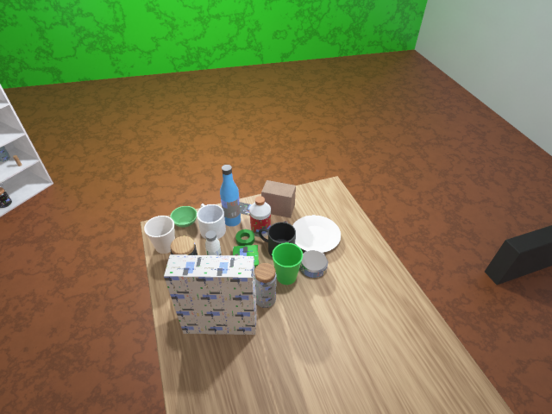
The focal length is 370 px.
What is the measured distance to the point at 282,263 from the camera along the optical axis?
112.8 cm

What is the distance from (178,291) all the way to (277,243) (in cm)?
36.0

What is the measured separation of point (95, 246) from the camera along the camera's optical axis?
2236 mm

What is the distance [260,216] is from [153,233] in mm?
344

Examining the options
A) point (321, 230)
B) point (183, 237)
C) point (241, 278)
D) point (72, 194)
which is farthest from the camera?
point (72, 194)

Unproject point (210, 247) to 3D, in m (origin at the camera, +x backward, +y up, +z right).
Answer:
(-1.076, -0.116, -0.188)

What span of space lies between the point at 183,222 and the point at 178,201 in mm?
1292

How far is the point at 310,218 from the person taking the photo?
1281 millimetres

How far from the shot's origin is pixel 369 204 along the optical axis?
2.512m

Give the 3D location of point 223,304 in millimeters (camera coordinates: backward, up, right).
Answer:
(-887, -231, -124)

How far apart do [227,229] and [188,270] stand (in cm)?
44.4

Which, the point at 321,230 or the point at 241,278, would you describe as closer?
the point at 241,278

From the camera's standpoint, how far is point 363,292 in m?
1.088

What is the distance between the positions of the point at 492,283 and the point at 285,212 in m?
1.460

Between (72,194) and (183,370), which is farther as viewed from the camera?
(72,194)

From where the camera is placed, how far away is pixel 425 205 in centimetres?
251.1

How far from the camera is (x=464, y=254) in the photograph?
2211mm

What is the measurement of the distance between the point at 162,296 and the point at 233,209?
13.52 inches

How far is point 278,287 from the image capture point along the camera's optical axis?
3.603 ft

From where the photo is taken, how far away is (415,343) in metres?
0.978

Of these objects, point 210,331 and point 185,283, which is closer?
point 185,283

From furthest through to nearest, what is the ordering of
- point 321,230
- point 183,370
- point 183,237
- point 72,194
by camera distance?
point 72,194, point 321,230, point 183,237, point 183,370

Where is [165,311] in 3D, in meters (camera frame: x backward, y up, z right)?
(-1.039, -0.292, -0.309)
